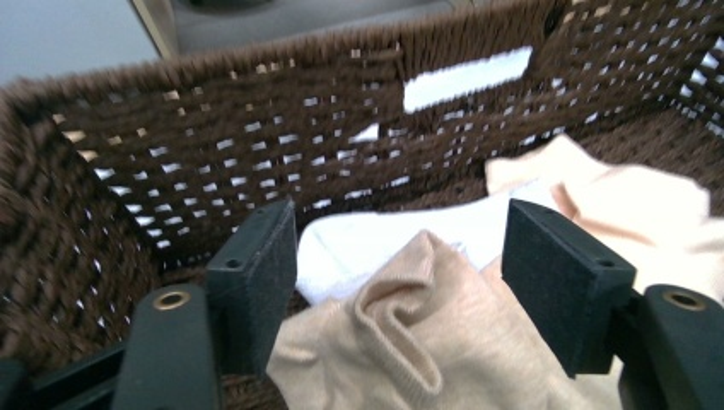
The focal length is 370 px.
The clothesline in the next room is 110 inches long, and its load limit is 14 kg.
Compare pixel [639, 89] with pixel [198, 70]: which one is closer to the camera?
Answer:
pixel [198, 70]
how far away is pixel [318, 127] from the camera in this shot
[mm] Leave out the unit.
Answer:
177
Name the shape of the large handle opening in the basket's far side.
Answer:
A long rectangle
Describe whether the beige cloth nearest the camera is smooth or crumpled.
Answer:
The nearest beige cloth is crumpled.
Which sits closer to the camera, the beige cloth at [427, 333] or the white cloth at [376, 245], in this frame?
Answer:
beige cloth
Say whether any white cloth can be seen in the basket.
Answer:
Yes, there is a white cloth in the basket.
Who is nearer to the camera, pixel [576, 29] or pixel [352, 67]?
Answer:
pixel [352, 67]
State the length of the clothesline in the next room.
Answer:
The clothesline in the next room is 110 inches long.
